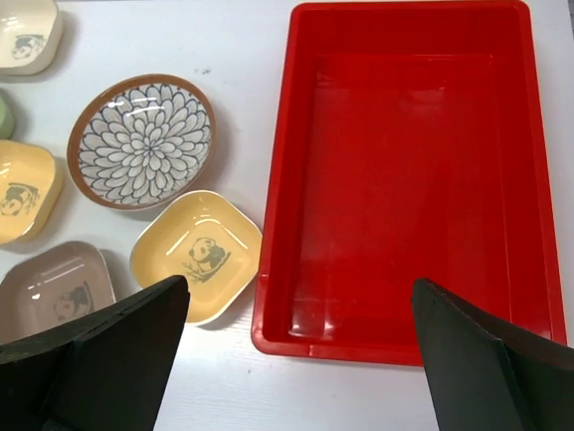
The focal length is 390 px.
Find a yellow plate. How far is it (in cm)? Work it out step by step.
Location: (201, 239)
Endpoints: (156, 218), (240, 291)
Size in the image = sqrt((240 - 156)^2 + (291 - 218)^2) = 111 px
Physical size: about 14.0 cm
Distance from the camera = focal length * physical size / size in the image = 390 * 14.0 / 111 = 49.2 cm
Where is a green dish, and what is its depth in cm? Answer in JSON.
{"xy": [0, 121], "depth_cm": 55.7}
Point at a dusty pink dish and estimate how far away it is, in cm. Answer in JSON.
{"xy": [60, 286], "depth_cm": 49.2}
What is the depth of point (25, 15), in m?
0.63
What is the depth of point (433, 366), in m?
0.12
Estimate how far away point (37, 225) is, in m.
0.50
